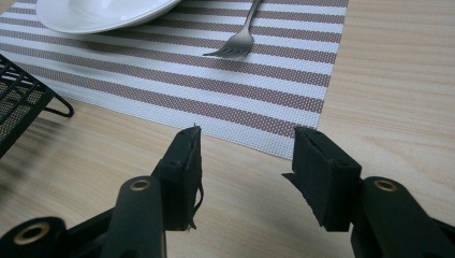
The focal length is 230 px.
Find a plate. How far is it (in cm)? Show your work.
Pixel: (70, 16)
Edges: (38, 17), (156, 17)
Span in pixels = 156 - 38 = 118 px
Real span ≈ 11.8 cm
Distance from the camera = focal length × real span / span in pixels = 230 × 11.8 / 118 = 23.0 cm
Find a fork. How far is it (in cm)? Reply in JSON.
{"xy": [236, 48], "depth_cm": 19.3}
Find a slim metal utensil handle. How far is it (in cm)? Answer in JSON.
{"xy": [253, 13], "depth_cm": 21.6}
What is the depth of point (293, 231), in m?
0.122
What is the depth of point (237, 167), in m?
0.146
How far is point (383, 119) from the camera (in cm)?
14.2
